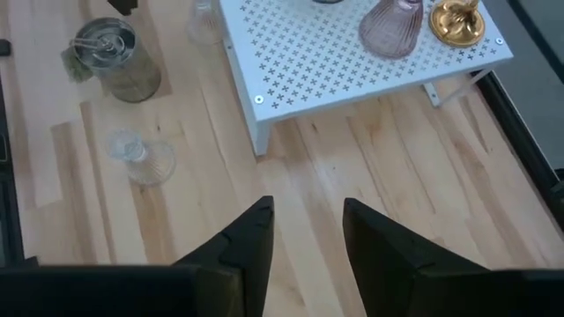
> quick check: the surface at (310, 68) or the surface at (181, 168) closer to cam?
surface at (310, 68)
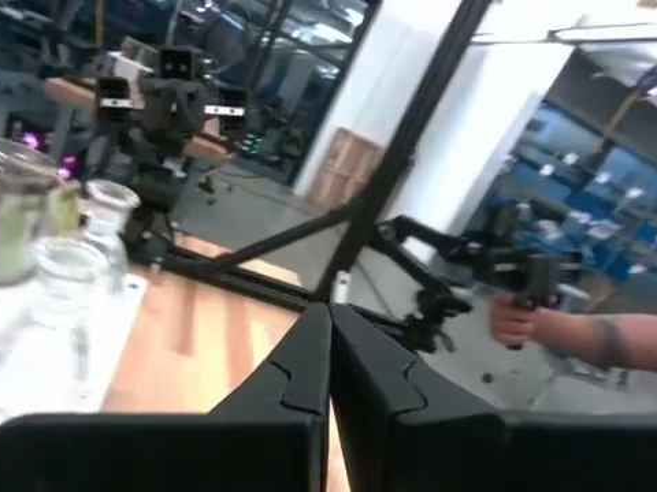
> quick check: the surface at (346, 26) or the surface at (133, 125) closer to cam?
surface at (133, 125)
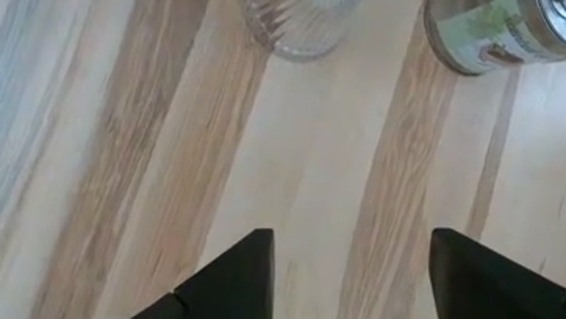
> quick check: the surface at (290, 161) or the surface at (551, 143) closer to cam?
surface at (290, 161)
